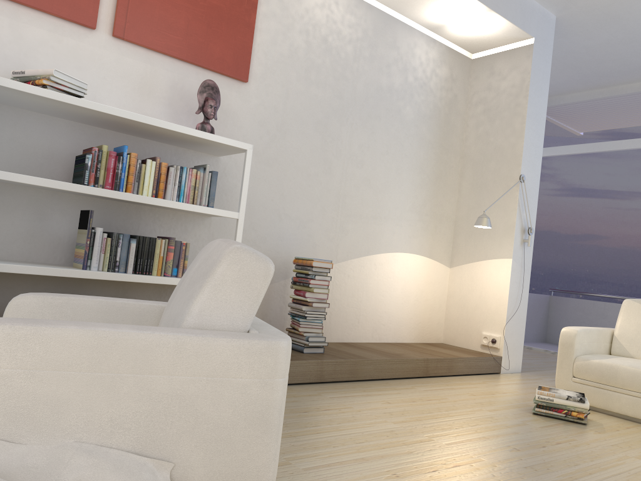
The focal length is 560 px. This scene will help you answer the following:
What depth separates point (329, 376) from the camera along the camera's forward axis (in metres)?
3.88

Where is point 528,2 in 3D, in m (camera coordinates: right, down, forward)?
(1.98, -2.26, 5.28)

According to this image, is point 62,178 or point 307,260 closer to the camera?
point 62,178

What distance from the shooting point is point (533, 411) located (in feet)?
12.0

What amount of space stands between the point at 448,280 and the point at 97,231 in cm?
374

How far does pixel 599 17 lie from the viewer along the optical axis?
217 inches

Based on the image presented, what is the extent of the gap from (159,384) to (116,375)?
111 millimetres

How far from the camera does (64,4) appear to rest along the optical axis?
3.34m

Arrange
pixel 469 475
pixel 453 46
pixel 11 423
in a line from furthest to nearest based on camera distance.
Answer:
pixel 453 46, pixel 469 475, pixel 11 423

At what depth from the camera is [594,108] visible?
7900 millimetres

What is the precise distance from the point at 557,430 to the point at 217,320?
2530 millimetres

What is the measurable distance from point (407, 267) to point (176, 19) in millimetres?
3017

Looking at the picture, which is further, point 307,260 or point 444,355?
point 444,355

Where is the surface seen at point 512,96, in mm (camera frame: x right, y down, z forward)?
(1896, -1415, 5467)

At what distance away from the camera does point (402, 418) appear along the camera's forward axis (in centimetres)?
317

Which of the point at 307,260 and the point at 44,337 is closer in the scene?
the point at 44,337

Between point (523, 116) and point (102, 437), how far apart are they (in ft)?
16.3

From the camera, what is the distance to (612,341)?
448 centimetres

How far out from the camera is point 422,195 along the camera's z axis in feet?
18.0

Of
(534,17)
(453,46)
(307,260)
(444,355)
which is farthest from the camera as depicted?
(453,46)

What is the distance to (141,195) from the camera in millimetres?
3311

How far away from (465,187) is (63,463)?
198 inches

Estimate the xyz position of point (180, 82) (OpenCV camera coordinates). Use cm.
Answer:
(-97, -110, 386)
